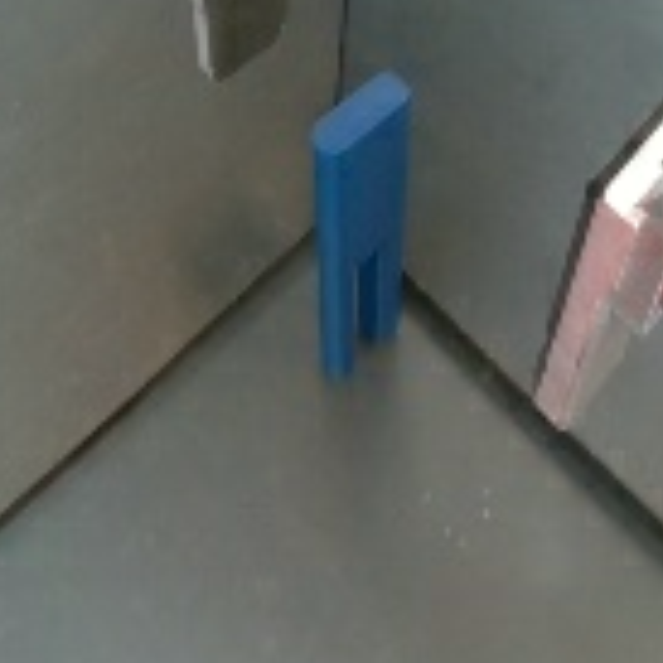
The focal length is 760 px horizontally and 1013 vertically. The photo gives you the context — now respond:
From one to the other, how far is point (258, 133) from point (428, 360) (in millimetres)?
111

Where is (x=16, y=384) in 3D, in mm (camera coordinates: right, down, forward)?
(-126, 16, 304)

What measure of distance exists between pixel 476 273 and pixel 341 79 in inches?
4.11

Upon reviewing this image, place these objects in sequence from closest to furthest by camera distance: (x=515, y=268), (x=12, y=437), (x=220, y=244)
(x=12, y=437), (x=515, y=268), (x=220, y=244)

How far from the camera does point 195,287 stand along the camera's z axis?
1.117 ft

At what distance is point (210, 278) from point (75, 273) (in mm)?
59

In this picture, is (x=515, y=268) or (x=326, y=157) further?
(x=515, y=268)

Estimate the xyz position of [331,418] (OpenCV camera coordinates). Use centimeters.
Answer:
(0.0, 2.8, 32.9)

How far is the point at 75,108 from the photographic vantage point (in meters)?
0.312

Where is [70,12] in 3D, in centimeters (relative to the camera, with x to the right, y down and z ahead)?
(-10.7, -9.8, 31.0)

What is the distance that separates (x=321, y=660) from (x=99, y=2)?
8.61 inches

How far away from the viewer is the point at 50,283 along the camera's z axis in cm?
30.9

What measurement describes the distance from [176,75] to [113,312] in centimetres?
8.3

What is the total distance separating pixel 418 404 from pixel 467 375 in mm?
25

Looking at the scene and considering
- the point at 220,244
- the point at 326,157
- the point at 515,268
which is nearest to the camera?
the point at 326,157

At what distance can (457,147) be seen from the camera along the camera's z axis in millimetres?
342

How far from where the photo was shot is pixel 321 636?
0.285 meters

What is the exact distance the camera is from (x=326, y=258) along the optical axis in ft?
0.959

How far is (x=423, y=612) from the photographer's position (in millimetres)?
288

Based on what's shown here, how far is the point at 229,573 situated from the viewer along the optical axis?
29.7 cm

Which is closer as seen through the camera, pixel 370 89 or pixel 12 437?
pixel 370 89

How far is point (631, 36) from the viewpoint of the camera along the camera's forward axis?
0.304 m

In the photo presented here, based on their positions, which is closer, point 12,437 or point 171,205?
point 12,437
